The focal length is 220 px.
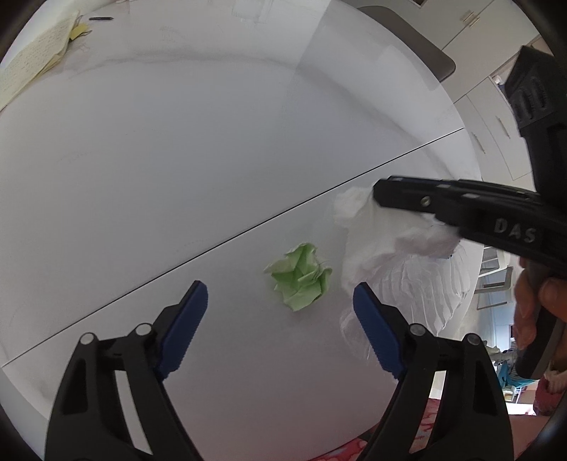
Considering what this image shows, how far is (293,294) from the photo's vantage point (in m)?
0.142

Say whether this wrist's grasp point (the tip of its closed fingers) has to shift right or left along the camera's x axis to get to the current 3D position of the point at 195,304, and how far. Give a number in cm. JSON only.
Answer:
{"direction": "left", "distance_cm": 4.0}

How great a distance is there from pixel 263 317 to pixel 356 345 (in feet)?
0.275

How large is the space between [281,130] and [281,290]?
5.36 inches

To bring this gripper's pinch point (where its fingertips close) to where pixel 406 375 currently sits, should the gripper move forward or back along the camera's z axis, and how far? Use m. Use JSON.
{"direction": "back", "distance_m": 0.081}

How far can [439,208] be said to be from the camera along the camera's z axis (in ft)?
0.284

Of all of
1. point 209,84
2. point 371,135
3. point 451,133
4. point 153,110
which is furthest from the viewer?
point 451,133

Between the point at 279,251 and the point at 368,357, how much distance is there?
12.4cm

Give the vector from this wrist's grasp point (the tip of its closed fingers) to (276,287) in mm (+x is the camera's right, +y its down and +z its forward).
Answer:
(-2, 4, 17)

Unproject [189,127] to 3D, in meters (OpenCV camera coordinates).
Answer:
(-0.076, -0.086, 0.159)

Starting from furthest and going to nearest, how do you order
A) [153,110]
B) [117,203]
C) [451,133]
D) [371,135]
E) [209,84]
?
[451,133]
[371,135]
[209,84]
[153,110]
[117,203]

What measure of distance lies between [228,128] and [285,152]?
0.054 m

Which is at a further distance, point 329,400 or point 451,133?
point 451,133

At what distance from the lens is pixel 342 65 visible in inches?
9.81

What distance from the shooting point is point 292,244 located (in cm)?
16.0

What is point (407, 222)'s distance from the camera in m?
0.113

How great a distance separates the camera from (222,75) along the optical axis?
0.183m

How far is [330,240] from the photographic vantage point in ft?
0.556

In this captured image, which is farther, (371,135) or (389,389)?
(371,135)

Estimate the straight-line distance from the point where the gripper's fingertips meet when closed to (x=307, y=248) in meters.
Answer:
0.029

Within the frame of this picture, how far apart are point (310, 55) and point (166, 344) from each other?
1.136 feet

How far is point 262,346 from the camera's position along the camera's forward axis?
0.136 m

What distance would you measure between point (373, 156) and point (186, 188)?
18.5 centimetres

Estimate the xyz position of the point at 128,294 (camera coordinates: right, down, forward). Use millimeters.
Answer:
(-104, 44, 118)

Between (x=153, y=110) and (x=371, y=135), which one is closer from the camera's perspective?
(x=153, y=110)

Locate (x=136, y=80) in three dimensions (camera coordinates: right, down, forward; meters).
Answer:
(-0.154, -0.161, 0.155)

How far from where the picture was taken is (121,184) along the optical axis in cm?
13.3
